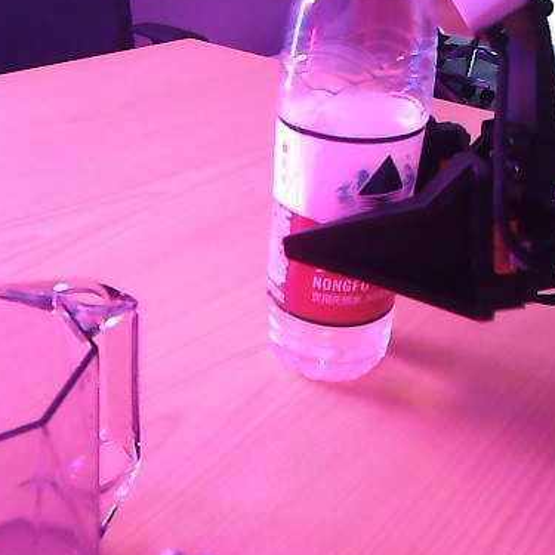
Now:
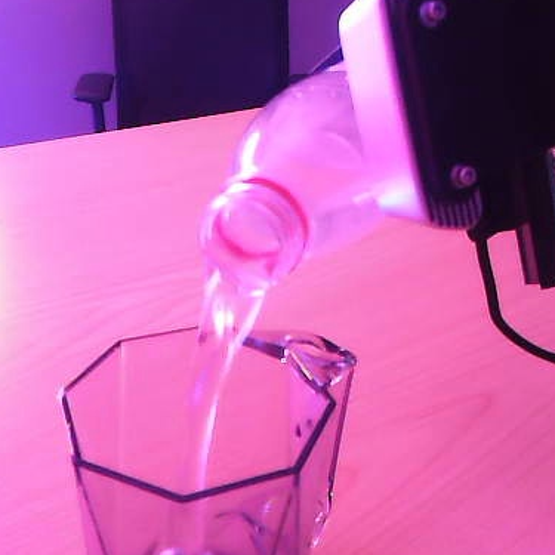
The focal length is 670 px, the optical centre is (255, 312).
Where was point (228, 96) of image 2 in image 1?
[69, 49]
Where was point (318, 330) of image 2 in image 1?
[145, 282]
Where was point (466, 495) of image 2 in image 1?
[284, 426]
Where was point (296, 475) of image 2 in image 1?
[44, 428]
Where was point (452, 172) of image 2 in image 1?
moved
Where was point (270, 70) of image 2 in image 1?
[109, 18]
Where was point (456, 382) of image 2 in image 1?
hidden
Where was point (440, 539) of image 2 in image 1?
[257, 472]
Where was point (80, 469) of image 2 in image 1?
out of view
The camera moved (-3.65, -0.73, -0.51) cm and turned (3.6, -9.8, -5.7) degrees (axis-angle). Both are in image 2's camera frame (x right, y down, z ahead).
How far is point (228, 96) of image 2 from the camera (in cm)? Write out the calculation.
In image 1: (69, 49)
Lens distortion: small
With the camera's turn undone = (69, 49) rotated by (-3.6, 9.8, 5.7) degrees = (214, 92)
Shift in x = 214 - 228 = -14 px
Pixels from centre = 214 - 255 = -41 px
Depth = (focal length * move right - pixels from centre * move ahead) / shift = (670 * (-3.65) - (-41) * (-0.51)) / (-14) = (-2445.5 - 20.91) / (-14) = -2466.41 / (-14) = 176.2 cm
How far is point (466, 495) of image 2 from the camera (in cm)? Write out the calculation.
In image 1: (284, 426)
Lens distortion: small
With the camera's turn undone = (284, 426) rotated by (-3.6, 9.8, 5.7) degrees = (388, 481)
Shift in x = 388 - 466 = -78 px
Pixels from centre = 388 - 255 = 133 px
Depth = (focal length * move right - pixels from centre * move ahead) / shift = (670 * (-3.65) - 133 * (-0.51)) / (-78) = (-2445.5 - (-67.83)) / (-78) = -2377.67 / (-78) = 30.5 cm
